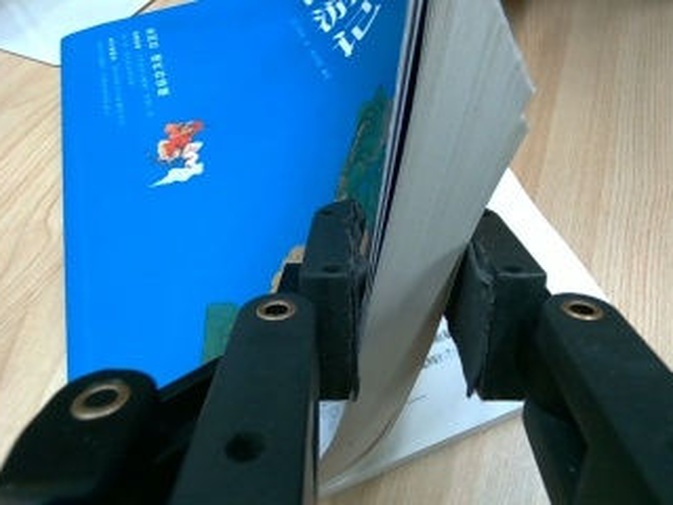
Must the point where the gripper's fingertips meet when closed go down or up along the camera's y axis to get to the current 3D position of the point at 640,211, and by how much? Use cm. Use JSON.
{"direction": "up", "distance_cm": 2.0}

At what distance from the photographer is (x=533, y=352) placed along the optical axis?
0.078 m

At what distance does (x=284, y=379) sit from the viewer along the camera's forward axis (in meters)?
0.061

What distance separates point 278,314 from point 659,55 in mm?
280

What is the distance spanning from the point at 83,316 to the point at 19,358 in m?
0.035

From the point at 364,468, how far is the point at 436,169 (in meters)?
0.105

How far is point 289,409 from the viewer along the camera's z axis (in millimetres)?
56

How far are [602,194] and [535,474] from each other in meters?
0.123

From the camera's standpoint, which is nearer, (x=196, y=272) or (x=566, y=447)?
(x=566, y=447)

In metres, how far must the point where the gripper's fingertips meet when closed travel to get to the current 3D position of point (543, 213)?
0.108

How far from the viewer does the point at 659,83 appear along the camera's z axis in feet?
0.754

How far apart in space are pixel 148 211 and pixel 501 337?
145 mm

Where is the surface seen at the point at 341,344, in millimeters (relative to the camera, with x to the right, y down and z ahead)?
(1, 16, 82)

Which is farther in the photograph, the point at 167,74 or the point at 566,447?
the point at 167,74

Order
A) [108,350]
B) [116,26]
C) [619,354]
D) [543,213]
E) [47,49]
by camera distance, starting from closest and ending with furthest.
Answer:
1. [619,354]
2. [108,350]
3. [543,213]
4. [116,26]
5. [47,49]

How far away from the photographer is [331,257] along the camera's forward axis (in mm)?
86

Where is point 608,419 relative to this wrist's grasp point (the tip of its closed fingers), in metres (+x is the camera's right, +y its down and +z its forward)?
(0.014, 0.018, -0.059)

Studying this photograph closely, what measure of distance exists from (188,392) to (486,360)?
0.051 meters

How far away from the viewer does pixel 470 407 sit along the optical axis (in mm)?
149

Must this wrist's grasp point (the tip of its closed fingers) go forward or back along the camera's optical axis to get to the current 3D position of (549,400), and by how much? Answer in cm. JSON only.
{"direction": "back", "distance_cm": 3.8}

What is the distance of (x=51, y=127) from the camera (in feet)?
0.803

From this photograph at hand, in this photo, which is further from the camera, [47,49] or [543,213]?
[47,49]

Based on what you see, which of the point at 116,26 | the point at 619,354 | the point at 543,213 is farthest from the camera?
the point at 116,26

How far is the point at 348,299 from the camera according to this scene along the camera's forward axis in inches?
3.16

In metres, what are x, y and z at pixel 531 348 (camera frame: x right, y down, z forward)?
(0.035, 0.017, 0.079)

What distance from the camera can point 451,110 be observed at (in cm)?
7.2

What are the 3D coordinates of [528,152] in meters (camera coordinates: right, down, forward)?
(0.092, -0.047, 0.210)
